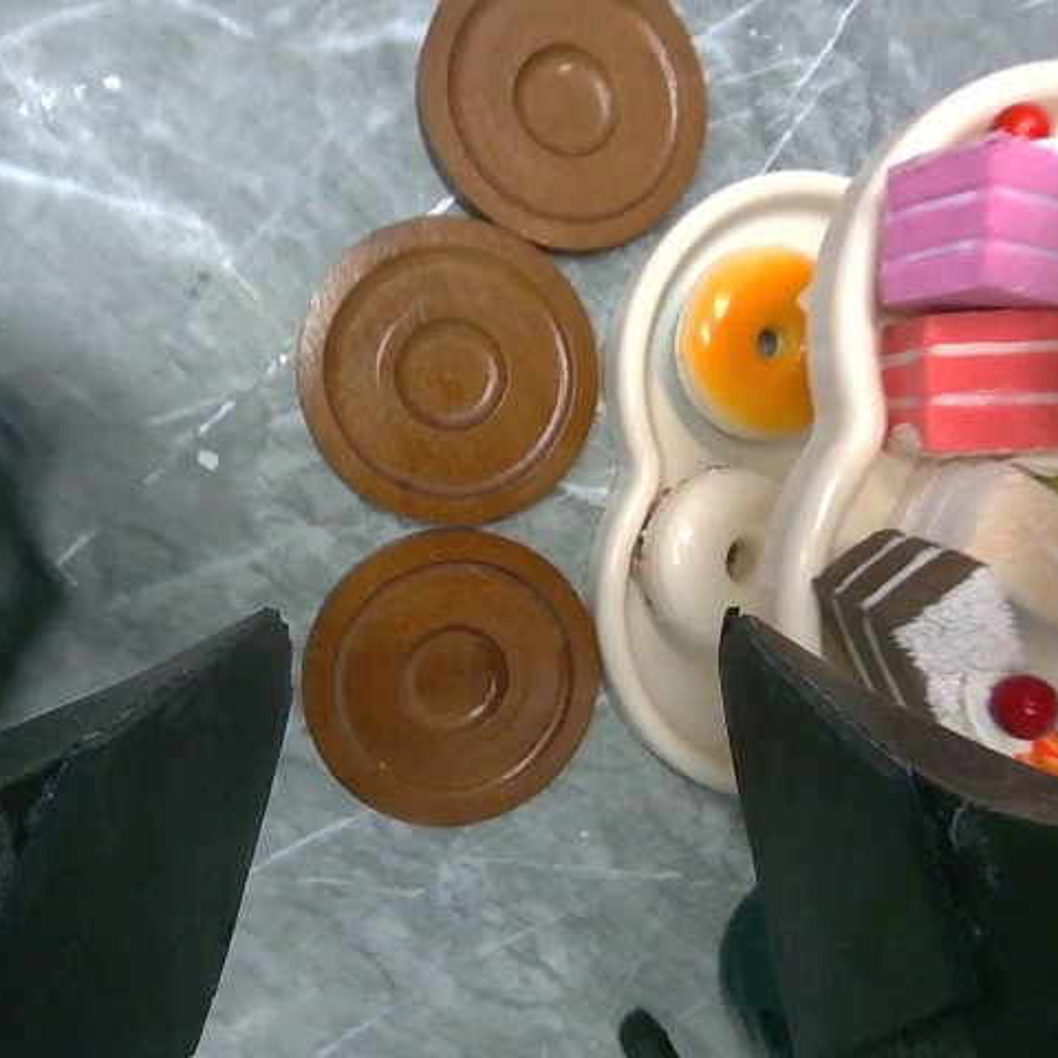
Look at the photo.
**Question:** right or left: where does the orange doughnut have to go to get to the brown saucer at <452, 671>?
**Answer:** left

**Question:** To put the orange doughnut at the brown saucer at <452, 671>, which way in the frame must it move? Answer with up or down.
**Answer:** down

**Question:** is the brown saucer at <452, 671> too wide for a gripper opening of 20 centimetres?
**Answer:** no

